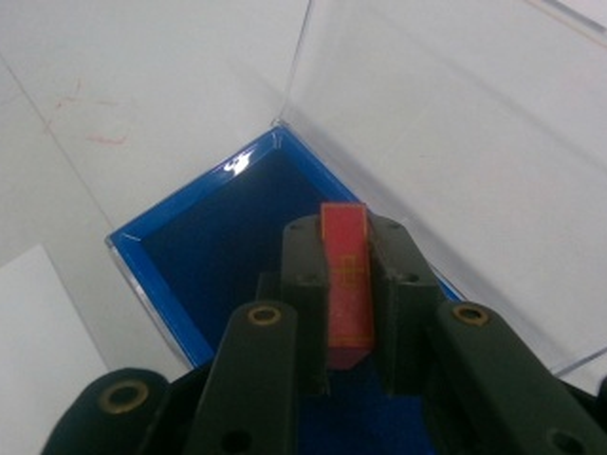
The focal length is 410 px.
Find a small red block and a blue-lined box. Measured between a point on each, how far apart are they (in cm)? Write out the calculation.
Small red block: pixel (346, 285), depth ≈ 9.1 cm
Blue-lined box: pixel (188, 236), depth ≈ 15.4 cm
Offset across the image ≈ 5.3 cm
Depth offset = 15.4 - 9.1 = 6.3 cm
Straight-line distance = √(offset across the image² + depth offset²) = √(5.3² + 6.3²) = 8.2 cm
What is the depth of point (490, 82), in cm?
20.1
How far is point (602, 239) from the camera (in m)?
0.163
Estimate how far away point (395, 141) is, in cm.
18.9
